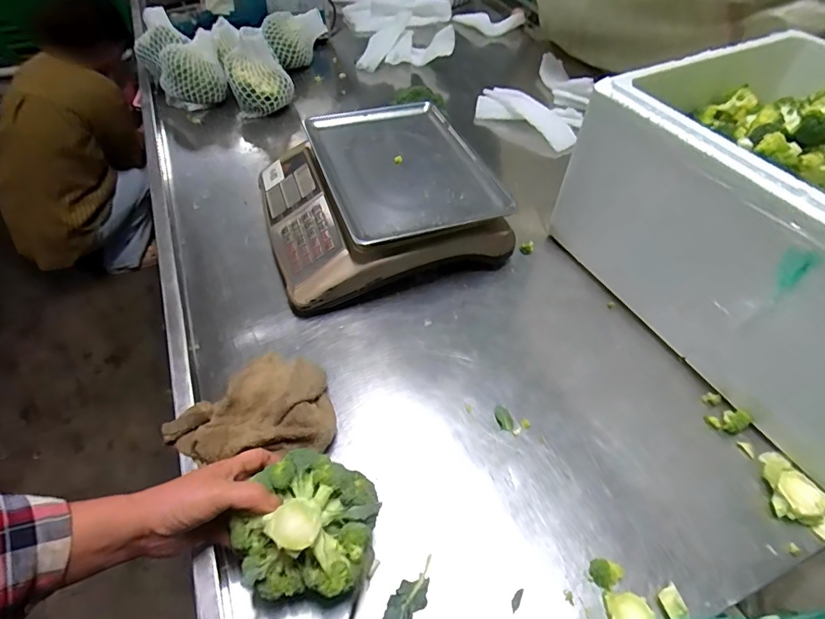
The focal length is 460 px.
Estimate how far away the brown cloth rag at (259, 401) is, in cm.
52.2
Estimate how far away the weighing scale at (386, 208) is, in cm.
74.9
